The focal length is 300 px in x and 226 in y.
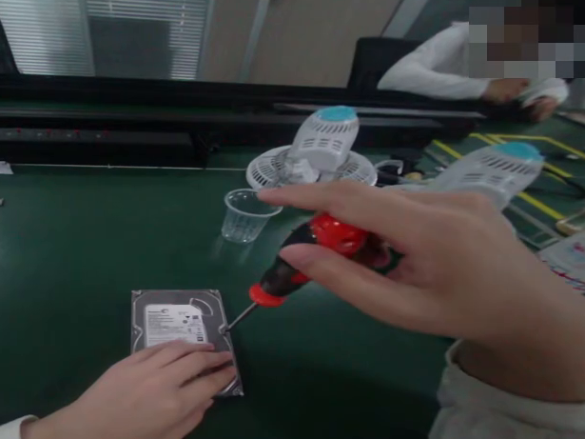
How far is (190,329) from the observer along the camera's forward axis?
10.60 inches

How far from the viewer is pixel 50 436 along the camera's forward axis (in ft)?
0.40

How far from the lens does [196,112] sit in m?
0.70

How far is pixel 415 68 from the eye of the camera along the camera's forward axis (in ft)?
4.04

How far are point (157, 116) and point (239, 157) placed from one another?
0.20 m

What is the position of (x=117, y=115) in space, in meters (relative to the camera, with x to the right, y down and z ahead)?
(-0.338, -0.285, 0.597)

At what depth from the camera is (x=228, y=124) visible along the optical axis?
667 millimetres

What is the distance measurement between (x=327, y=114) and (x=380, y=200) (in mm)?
436

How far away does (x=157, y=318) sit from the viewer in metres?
0.27

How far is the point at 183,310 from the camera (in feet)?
0.94

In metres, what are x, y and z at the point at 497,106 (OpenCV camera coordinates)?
(0.526, -0.396, 1.300)

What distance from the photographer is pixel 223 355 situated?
242mm

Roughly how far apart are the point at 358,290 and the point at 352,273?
0.034ft

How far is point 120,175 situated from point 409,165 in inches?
23.09

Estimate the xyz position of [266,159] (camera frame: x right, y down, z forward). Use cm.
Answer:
(-5.1, -14.0, 62.0)

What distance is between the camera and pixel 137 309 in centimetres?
26.6
